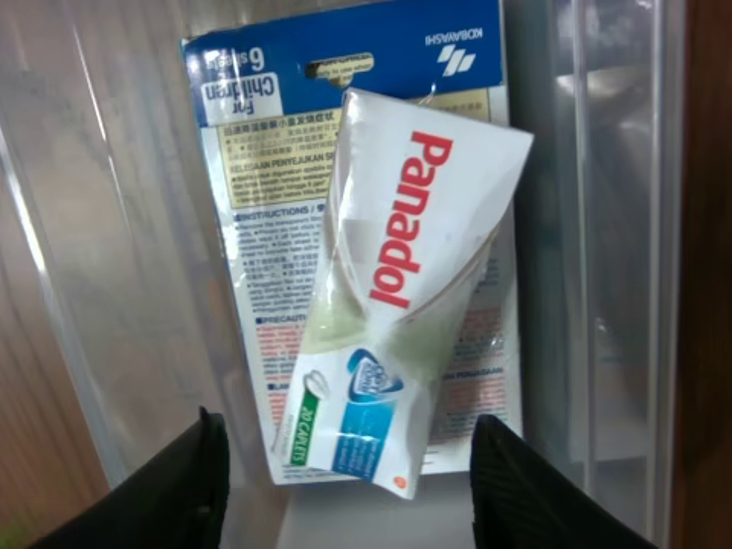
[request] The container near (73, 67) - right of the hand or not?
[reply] no
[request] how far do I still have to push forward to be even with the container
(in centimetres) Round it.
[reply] 13
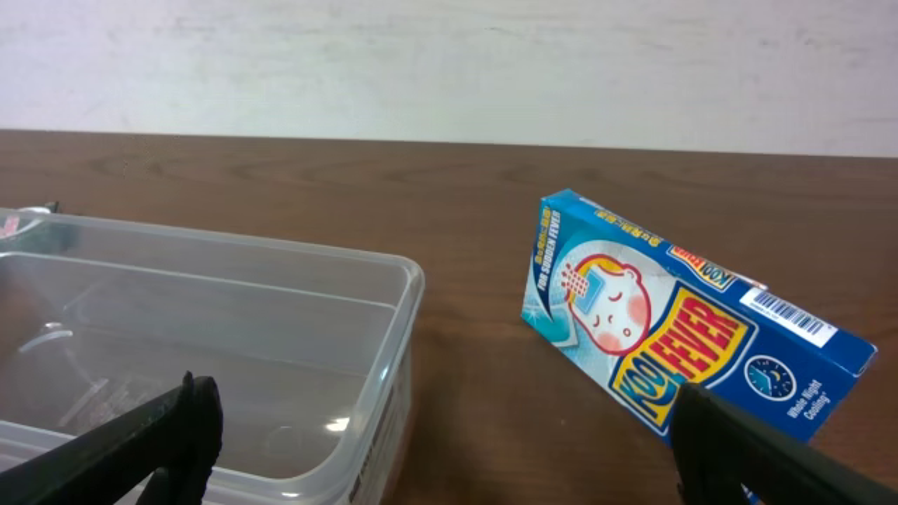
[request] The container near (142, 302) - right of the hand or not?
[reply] no
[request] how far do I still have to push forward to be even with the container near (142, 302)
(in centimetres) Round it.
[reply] 20
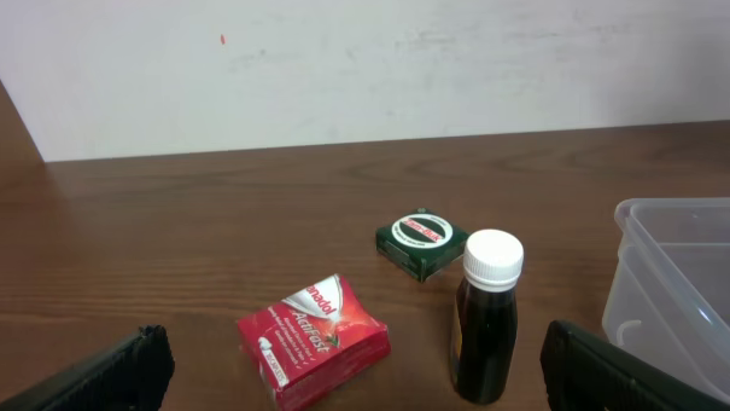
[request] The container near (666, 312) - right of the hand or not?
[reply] yes
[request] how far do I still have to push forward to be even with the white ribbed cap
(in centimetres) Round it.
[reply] 11
